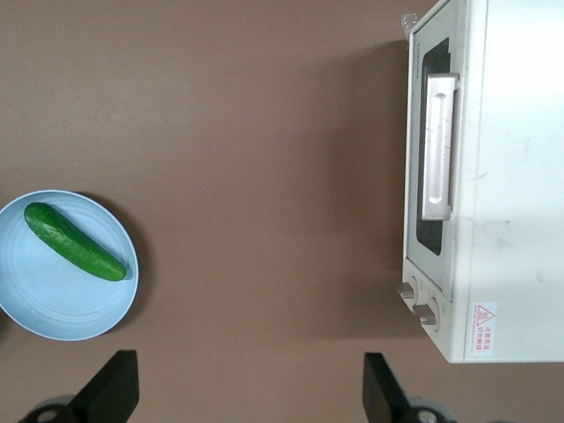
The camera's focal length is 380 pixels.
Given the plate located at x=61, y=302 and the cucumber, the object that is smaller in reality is the cucumber.
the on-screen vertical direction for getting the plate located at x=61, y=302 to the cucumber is up
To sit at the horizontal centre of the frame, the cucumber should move right.
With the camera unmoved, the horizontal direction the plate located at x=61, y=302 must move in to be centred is right.
